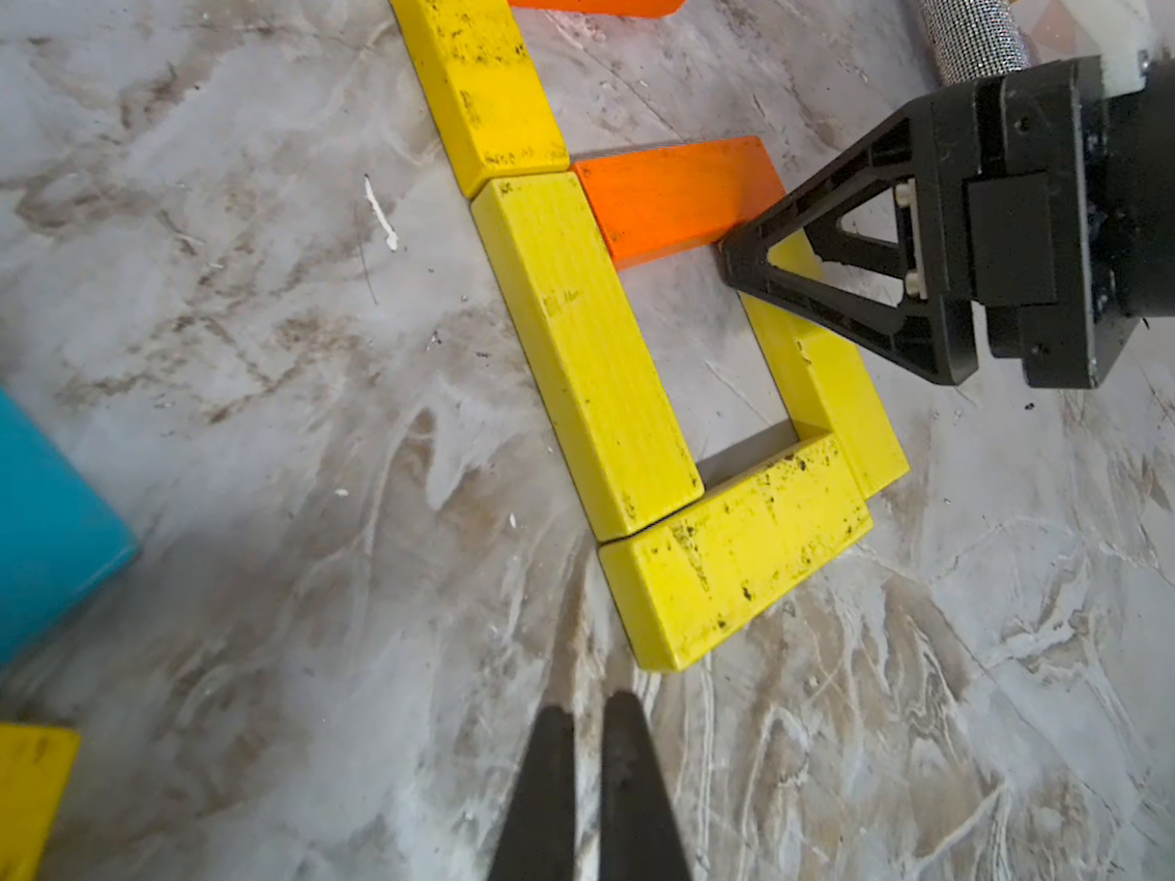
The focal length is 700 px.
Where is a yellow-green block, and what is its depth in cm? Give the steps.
Pixel: (606, 402)
Edges: (521, 177), (653, 523)
Size in the image = √((653 - 521)² + (523 - 177)²) = 370 px
Physical size ≈ 8.7 cm
Depth = focal length × physical size / size in the image = 700 × 8.7 / 370 = 16.5 cm
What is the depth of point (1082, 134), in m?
0.141
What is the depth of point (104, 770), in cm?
11.1
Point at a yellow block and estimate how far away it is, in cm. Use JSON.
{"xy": [461, 30], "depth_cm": 18.6}
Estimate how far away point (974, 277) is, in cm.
16.2
